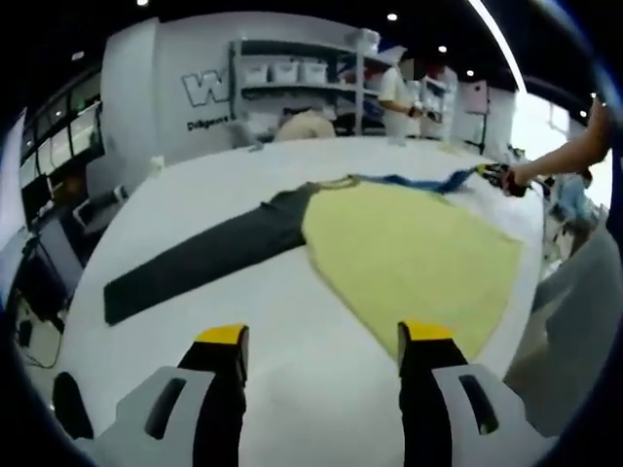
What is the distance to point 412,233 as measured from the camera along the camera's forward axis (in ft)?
0.993

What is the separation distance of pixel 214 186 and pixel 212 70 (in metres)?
2.369

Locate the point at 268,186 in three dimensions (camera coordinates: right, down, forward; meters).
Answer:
(-0.115, -0.115, 0.473)

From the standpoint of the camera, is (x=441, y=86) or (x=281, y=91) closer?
(x=281, y=91)

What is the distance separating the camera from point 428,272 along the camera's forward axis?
23.3cm

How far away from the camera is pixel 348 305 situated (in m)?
0.203

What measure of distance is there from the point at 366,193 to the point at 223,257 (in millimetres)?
307

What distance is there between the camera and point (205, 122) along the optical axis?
197.0cm

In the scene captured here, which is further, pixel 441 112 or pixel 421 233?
pixel 441 112

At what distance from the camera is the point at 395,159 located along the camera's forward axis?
2.464ft

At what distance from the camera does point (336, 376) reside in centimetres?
14.1

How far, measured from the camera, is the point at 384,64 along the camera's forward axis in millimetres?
2111

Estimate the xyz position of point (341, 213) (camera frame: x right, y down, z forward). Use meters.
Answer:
(0.041, -0.035, 0.342)

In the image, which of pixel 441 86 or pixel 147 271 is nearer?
pixel 147 271

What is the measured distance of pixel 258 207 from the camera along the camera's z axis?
1.225 ft

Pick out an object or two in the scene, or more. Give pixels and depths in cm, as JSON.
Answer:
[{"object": "person", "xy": [397, 92], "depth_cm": 127.3}, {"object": "white table", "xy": [292, 379], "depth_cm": 13.8}, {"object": "pale yellow cloth", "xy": [409, 253], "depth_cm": 26.5}]

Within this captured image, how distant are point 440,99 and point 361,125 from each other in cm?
240.3

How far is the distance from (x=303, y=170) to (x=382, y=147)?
1.976 feet
